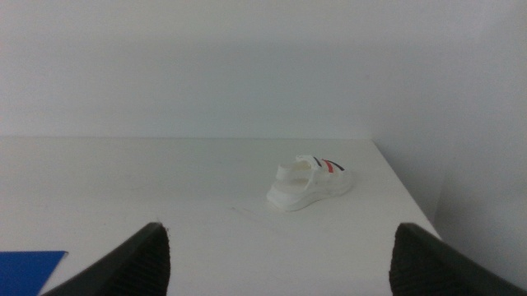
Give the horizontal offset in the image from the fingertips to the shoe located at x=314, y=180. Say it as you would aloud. Six centimetres to the right.
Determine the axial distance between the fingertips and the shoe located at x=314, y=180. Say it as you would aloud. Thirty-two centimetres.
